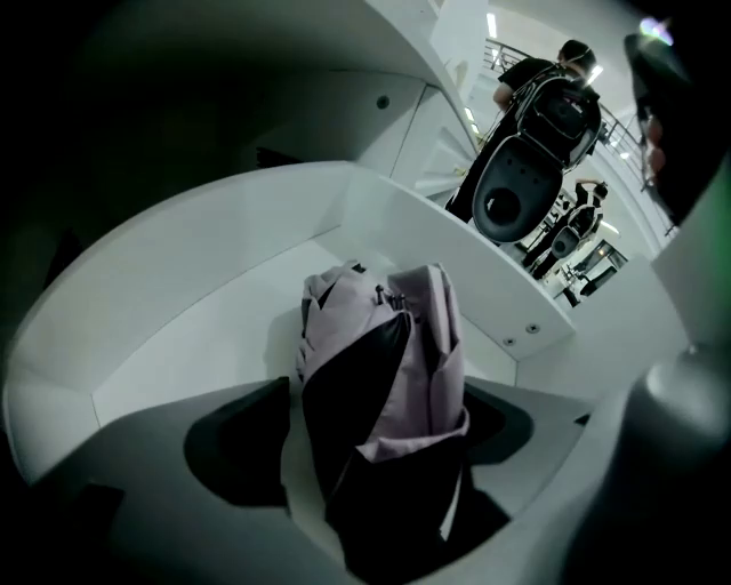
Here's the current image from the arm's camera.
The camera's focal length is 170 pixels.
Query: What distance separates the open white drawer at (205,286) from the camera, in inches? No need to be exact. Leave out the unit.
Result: 4
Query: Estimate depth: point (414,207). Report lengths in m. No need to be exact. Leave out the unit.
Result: 0.16
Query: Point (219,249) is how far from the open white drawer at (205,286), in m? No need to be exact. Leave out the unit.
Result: 0.03
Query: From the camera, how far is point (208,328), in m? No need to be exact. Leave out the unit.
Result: 0.09
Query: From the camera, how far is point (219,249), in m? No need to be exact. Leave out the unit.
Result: 0.10
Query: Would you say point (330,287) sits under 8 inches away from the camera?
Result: Yep.
